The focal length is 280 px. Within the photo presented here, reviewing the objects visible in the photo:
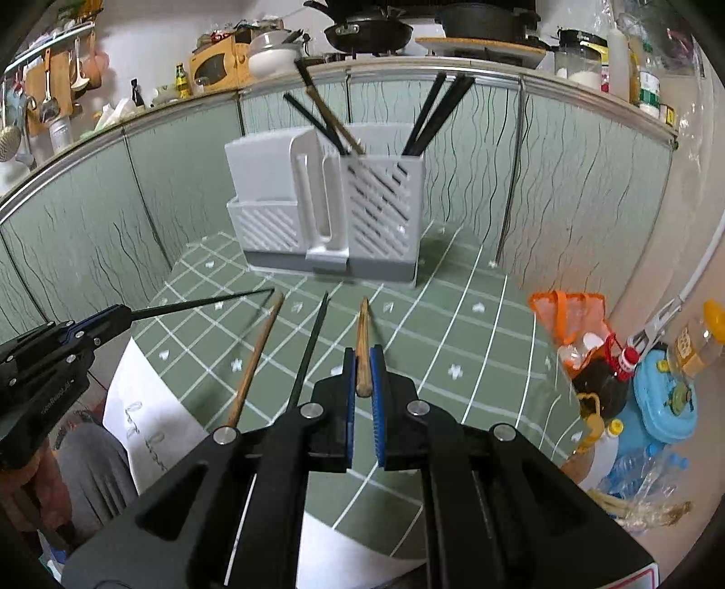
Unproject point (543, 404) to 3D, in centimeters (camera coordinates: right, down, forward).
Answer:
(17.6, 10.9, 20.7)

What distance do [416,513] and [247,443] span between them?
0.541ft

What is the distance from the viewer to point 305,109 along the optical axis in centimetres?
20.7

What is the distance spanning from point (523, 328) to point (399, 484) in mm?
215

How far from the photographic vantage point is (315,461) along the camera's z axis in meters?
0.066

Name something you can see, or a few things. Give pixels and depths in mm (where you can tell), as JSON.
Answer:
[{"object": "light wooden chopstick", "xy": [363, 326]}, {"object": "brown wooden chopstick", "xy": [256, 358], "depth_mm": 269}]

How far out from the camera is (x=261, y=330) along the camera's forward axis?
0.300 metres

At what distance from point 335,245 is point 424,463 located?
29.2cm

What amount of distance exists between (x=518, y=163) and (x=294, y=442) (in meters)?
0.698

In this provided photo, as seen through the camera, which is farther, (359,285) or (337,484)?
(359,285)

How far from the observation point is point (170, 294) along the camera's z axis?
0.356 meters

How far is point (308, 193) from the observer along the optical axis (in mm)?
293

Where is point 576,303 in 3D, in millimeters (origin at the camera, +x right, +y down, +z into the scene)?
(545, 34, 542)

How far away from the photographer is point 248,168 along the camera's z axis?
30.1 centimetres

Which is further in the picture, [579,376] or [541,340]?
[579,376]

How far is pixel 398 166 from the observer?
0.799ft

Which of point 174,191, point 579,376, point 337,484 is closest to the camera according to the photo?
point 337,484

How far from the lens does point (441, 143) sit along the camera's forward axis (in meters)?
0.608
